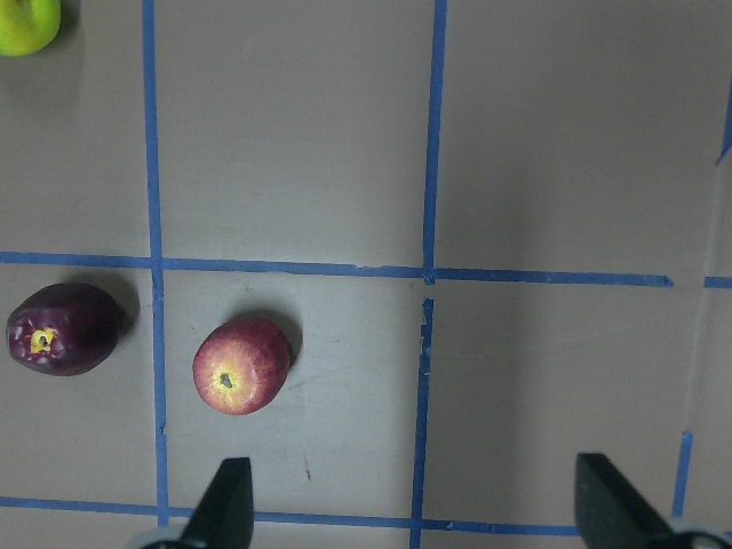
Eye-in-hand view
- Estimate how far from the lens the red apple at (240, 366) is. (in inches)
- Somewhere near 16.3 inches.
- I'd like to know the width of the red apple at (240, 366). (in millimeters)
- 83 millimeters or so.
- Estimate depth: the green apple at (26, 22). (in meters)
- 0.398 meters from the camera.
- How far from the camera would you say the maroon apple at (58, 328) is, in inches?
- 16.0 inches.
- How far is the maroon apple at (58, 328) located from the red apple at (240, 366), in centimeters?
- Just about 14.1 centimeters.
